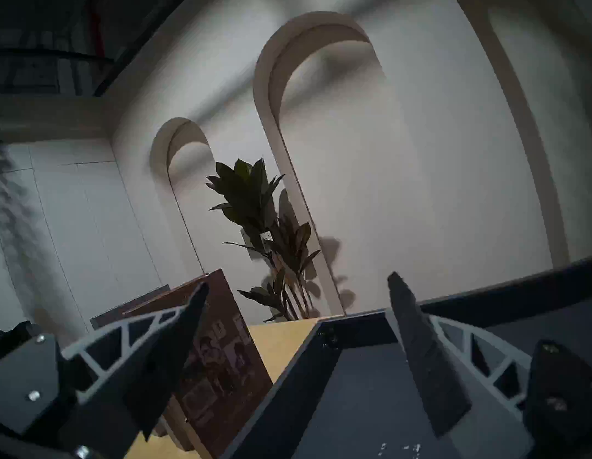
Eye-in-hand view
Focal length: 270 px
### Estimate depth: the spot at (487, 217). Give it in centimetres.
124.3

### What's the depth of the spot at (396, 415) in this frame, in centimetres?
26.2

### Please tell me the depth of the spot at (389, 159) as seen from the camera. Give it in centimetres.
158.9

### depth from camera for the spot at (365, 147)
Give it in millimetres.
1642

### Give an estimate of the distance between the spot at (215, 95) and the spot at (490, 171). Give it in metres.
1.795

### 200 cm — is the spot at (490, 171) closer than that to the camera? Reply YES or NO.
YES

